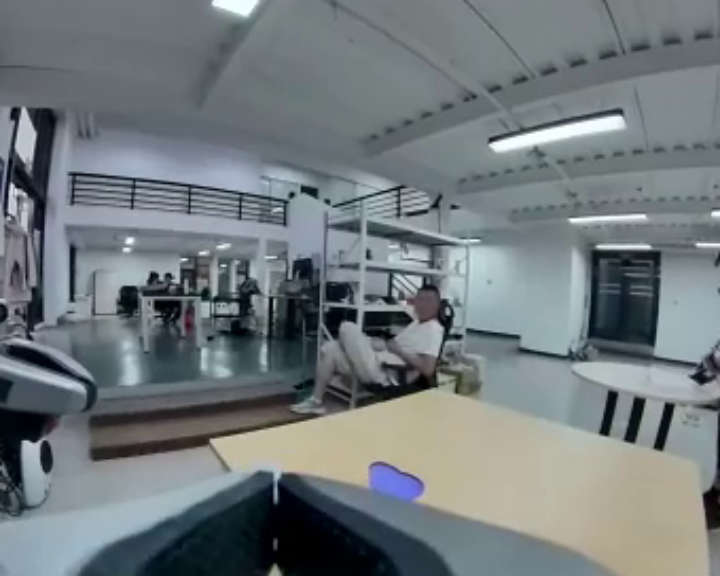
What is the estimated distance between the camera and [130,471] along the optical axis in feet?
4.819

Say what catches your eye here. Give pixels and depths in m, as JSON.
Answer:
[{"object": "blue lid", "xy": [397, 481], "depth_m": 0.566}]

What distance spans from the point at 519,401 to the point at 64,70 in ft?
18.914

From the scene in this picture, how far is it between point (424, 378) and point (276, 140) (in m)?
2.676

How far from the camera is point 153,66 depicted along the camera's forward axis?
192.2 centimetres

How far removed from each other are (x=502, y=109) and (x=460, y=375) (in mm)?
2797

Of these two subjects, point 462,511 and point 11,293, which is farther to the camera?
point 11,293

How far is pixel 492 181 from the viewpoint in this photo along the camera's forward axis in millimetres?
4686

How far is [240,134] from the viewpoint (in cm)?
293.3

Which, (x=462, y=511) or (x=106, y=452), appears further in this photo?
(x=106, y=452)

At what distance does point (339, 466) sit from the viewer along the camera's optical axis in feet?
2.272

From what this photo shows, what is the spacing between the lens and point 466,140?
11.974 ft

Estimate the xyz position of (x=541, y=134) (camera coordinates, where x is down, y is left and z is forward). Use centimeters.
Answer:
(-130.7, -159.9, 258.9)

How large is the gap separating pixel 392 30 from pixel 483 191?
11.089ft

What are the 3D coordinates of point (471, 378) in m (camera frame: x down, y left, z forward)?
(1.083, -1.401, 3.906)

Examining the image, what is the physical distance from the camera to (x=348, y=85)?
2602 mm

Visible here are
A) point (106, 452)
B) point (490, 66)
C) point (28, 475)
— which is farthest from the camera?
point (490, 66)

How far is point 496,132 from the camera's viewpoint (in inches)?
132.69
